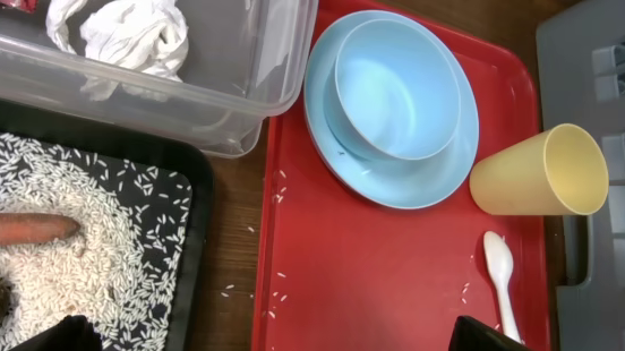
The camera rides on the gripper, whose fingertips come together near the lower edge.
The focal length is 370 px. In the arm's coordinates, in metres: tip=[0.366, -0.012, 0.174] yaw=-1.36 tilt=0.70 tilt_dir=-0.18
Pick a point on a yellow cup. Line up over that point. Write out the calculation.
Yellow cup: at (541, 179)
Going straight down, the gripper lands at: (199, 296)
Error right in the picture ≈ 0.257 m
Error up in the picture ≈ 0.090 m
Picture right, in the arm's axes = (cos(yaw), sin(yaw)) = (cos(-1.36), sin(-1.36)) = (0.209, -0.978)
Picture up, in the arm's axes = (-sin(yaw), cos(yaw)) = (0.978, 0.209)
Move = error right × picture right + error up × picture up = 0.257 × (0.209, -0.978) + 0.090 × (0.978, 0.209) = (0.142, -0.233) m
New position = tip + move = (0.366, -0.012) + (0.142, -0.233) = (0.508, -0.245) m
Distance to move = √(0.142² + (-0.233)²) = 0.273 m
Lined up already (within 0.02 m)? 0.273 ≥ 0.02, so no
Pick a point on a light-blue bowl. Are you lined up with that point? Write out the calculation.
Light-blue bowl: at (393, 91)
Going straight down, the gripper lands at: (199, 296)
Error right in the picture ≈ 0.176 m
Error up in the picture ≈ 0.187 m
Picture right, in the arm's axes = (cos(yaw), sin(yaw)) = (cos(-1.36), sin(-1.36)) = (0.209, -0.978)
Picture up, in the arm's axes = (-sin(yaw), cos(yaw)) = (0.978, 0.209)
Move = error right × picture right + error up × picture up = 0.176 × (0.209, -0.978) + 0.187 × (0.978, 0.209) = (0.220, -0.133) m
New position = tip + move = (0.366, -0.012) + (0.220, -0.133) = (0.586, -0.145) m
Distance to move = √(0.220² + (-0.133)²) = 0.257 m
Lined up (within 0.02 m)? 0.257 ≥ 0.02, so no
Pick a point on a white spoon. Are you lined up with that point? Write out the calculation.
White spoon: at (498, 256)
Going straight down, the gripper lands at: (199, 296)
Error right in the picture ≈ 0.288 m
Error up in the picture ≈ 0.033 m
Picture right, in the arm's axes = (cos(yaw), sin(yaw)) = (cos(-1.36), sin(-1.36)) = (0.209, -0.978)
Picture up, in the arm's axes = (-sin(yaw), cos(yaw)) = (0.978, 0.209)
Move = error right × picture right + error up × picture up = 0.288 × (0.209, -0.978) + 0.033 × (0.978, 0.209) = (0.092, -0.275) m
New position = tip + move = (0.366, -0.012) + (0.092, -0.275) = (0.458, -0.287) m
Distance to move = √(0.092² + (-0.275)²) = 0.290 m
Lined up (within 0.02 m)? 0.290 ≥ 0.02, so no
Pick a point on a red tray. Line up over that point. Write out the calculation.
Red tray: at (376, 264)
Going straight down, the gripper lands at: (199, 296)
Error right in the picture ≈ 0.154 m
Error up in the picture ≈ 0.024 m
Picture right, in the arm's axes = (cos(yaw), sin(yaw)) = (cos(-1.36), sin(-1.36)) = (0.209, -0.978)
Picture up, in the arm's axes = (-sin(yaw), cos(yaw)) = (0.978, 0.209)
Move = error right × picture right + error up × picture up = 0.154 × (0.209, -0.978) + 0.024 × (0.978, 0.209) = (0.056, -0.146) m
New position = tip + move = (0.366, -0.012) + (0.056, -0.146) = (0.422, -0.158) m
Distance to move = √(0.056² + (-0.146)²) = 0.156 m
Lined up already (within 0.02 m)? 0.156 ≥ 0.02, so no
